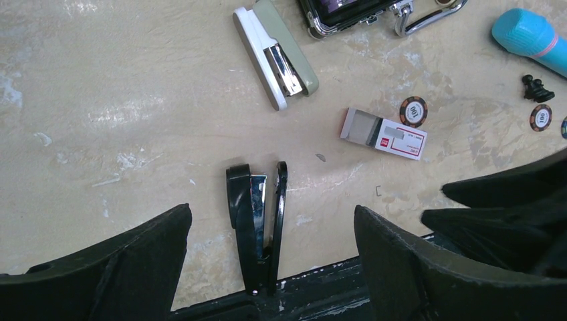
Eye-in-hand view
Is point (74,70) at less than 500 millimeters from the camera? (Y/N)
Y
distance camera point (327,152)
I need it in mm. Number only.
341
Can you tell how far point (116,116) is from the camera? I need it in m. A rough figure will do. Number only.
0.28
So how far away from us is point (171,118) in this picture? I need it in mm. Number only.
290
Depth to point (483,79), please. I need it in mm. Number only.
383
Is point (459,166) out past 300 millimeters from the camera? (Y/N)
Y
